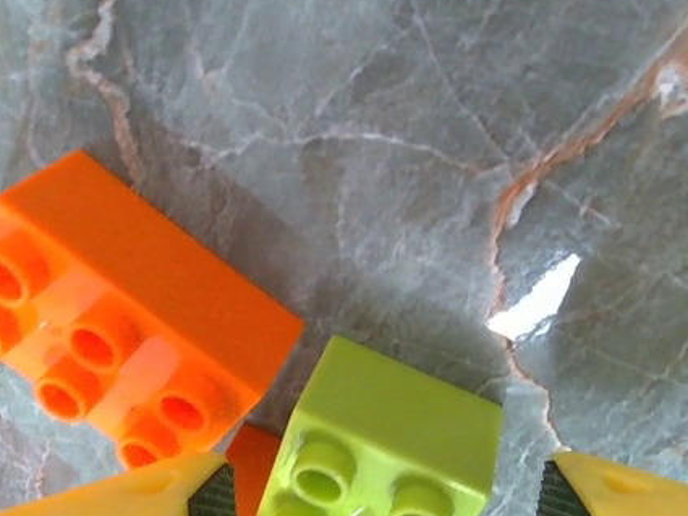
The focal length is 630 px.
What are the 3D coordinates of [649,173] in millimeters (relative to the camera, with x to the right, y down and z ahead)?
(39, -11, 79)

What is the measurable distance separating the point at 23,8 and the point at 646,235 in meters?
0.10

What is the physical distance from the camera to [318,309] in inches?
4.25

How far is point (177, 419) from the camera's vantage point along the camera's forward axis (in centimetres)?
9.9

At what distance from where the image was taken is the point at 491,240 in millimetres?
91

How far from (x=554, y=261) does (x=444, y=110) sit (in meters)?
0.03

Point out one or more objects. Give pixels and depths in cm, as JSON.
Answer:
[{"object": "larger orange brick", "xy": [118, 329], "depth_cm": 9.4}, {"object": "grey table", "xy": [507, 55], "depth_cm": 7.7}, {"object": "green square brick", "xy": [377, 465], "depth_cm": 9.3}]

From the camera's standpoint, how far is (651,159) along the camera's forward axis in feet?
0.26

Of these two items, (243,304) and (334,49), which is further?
(243,304)

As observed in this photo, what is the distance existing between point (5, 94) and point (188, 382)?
0.184 feet

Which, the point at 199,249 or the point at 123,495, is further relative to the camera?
the point at 199,249

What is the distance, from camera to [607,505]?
71 mm

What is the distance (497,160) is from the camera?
8.4 cm

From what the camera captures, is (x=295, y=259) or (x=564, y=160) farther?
(x=295, y=259)

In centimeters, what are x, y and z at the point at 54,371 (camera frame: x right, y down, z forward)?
(-4.5, 1.8, 10.2)

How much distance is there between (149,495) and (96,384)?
0.03 meters

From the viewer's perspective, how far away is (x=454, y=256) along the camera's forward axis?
0.09m

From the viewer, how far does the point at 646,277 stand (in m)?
0.09
